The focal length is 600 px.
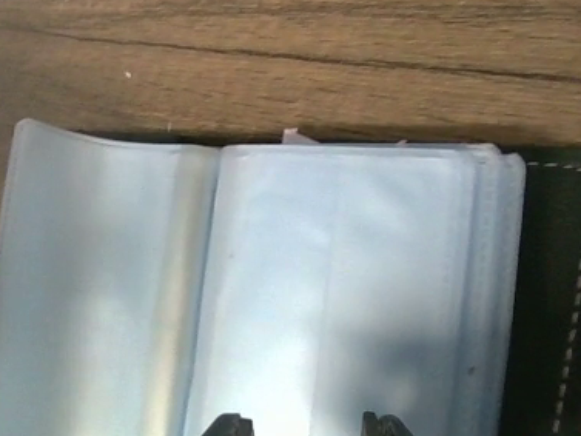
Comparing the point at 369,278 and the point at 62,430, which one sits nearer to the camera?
the point at 369,278

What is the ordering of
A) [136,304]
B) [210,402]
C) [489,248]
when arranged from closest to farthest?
[489,248]
[210,402]
[136,304]

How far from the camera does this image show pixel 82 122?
0.183 metres

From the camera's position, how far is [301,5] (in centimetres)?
14.0

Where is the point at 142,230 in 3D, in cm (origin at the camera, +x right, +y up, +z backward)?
(-3.6, -0.3, -14.6)

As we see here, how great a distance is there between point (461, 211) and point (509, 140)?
0.019 meters

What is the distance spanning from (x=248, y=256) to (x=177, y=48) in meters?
0.069

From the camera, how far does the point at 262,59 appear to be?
0.145 m

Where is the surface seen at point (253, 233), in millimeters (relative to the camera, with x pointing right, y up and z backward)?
(-8, -3, -124)

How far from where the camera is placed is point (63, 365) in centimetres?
14.3

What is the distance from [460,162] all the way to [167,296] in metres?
0.074

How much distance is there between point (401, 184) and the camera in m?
0.108

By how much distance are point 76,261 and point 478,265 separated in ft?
0.314

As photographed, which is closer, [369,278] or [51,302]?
[369,278]

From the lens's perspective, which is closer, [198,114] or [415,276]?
[415,276]

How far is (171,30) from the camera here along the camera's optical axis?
164mm

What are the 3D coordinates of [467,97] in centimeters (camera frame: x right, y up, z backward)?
(3.4, 2.3, -11.5)

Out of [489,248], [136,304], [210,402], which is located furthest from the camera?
[136,304]

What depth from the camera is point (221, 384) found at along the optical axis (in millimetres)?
123

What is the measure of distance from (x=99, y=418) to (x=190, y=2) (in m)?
0.109

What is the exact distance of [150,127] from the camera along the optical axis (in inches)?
6.51

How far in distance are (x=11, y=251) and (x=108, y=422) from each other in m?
0.047

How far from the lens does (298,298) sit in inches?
4.55
